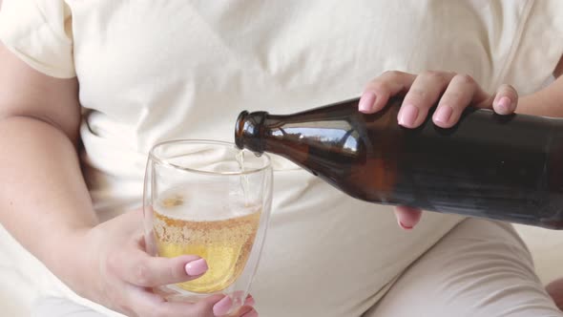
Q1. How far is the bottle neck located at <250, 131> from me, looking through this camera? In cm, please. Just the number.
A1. 70.2

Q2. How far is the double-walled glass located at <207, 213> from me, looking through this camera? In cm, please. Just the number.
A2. 67.2

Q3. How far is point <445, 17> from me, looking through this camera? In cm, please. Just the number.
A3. 86.6

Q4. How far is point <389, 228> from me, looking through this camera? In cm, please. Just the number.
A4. 88.2

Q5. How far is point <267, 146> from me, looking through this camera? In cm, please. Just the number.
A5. 71.4

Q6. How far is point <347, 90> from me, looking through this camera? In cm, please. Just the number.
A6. 85.8

